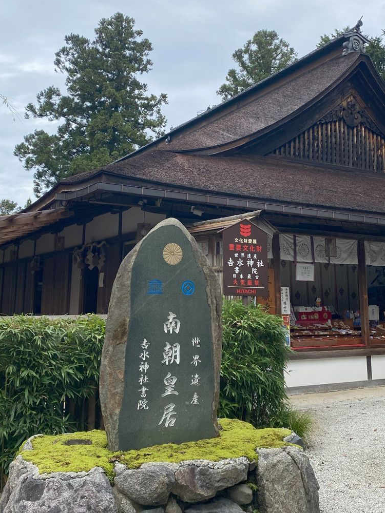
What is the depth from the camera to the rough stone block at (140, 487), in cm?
336.5
